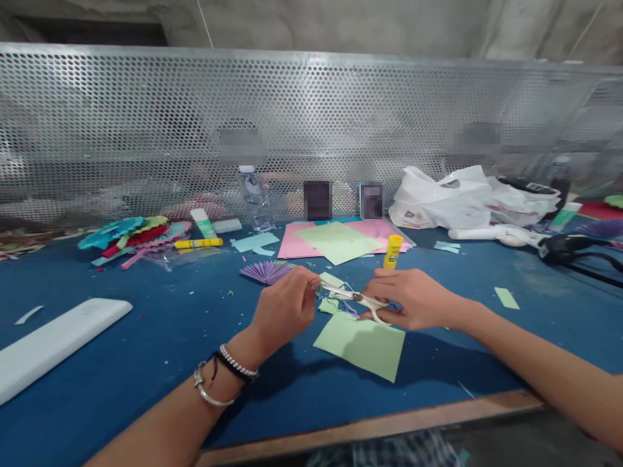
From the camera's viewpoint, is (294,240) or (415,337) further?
(294,240)

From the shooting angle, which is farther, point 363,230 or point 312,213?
point 312,213

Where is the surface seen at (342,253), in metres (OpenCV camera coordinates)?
(0.074, 0.060, 0.469)

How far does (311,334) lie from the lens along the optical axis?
28.5 cm

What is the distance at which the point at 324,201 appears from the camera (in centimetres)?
63.3

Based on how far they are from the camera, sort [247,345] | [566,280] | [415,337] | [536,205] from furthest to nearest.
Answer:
1. [536,205]
2. [566,280]
3. [415,337]
4. [247,345]

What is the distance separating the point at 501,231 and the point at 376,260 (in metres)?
0.363

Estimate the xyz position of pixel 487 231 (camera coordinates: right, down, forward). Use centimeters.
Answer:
(46.0, -0.8, 48.3)

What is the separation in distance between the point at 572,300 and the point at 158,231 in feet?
2.904

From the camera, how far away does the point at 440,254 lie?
1.471 ft

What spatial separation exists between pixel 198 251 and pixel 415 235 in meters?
0.559

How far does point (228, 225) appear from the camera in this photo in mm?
613

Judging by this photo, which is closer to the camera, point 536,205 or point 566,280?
point 566,280

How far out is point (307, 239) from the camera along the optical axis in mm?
544

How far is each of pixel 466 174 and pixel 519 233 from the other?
262 mm

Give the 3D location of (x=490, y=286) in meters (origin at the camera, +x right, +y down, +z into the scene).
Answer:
(0.328, 0.130, 0.339)

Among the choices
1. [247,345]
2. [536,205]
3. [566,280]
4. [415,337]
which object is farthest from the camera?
[536,205]

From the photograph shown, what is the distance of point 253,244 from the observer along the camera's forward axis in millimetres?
539

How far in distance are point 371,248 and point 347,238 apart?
0.079 metres

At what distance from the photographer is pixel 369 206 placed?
2.037 ft

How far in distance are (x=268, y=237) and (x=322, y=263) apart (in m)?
0.215

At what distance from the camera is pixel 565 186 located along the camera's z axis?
538 millimetres

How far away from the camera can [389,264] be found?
399mm
